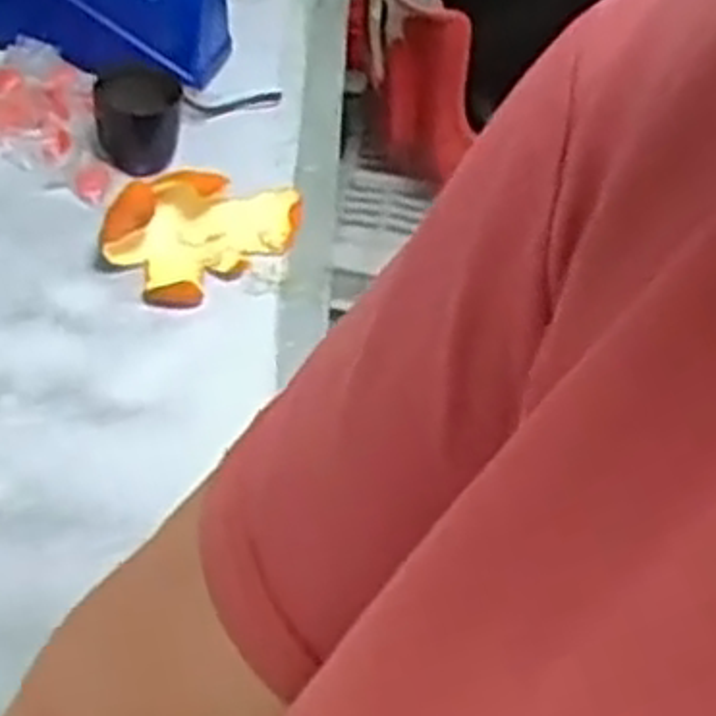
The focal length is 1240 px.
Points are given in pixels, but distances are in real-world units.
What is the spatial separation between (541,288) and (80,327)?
44.9 centimetres

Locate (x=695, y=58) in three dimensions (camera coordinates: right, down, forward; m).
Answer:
(0.057, -0.050, 0.216)

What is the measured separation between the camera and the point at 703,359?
0.193m

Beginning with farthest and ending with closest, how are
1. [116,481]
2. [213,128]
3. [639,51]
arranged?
[213,128] > [116,481] > [639,51]

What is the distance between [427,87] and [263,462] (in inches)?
28.05

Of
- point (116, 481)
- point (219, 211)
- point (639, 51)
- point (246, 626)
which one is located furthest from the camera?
point (219, 211)

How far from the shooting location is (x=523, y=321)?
238mm

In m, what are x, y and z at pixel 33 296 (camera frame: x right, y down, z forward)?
(-0.177, -0.034, 0.668)

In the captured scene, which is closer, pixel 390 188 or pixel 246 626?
pixel 246 626

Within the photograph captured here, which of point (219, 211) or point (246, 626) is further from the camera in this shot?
point (219, 211)

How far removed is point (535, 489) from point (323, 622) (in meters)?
0.085

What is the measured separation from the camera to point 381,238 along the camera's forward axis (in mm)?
972

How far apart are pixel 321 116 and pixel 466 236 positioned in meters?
0.586

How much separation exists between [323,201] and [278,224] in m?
0.097

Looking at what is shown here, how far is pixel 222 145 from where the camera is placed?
78.7 cm

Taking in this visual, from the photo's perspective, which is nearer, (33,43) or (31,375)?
(31,375)

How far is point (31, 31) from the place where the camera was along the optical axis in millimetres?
831

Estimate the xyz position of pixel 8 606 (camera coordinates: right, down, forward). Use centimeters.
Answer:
(-14.8, 10.5, 51.2)

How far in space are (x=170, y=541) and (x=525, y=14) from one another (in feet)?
2.216

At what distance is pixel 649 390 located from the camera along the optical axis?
0.197m

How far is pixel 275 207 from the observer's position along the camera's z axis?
724mm

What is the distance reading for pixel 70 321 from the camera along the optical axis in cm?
65.2

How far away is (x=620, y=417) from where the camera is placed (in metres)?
0.200
